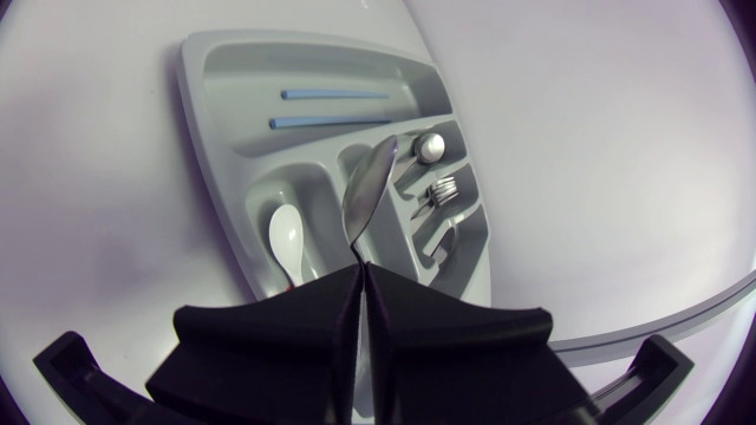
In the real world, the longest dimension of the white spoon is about 4.4 centimeters.
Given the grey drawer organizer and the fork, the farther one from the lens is the fork.
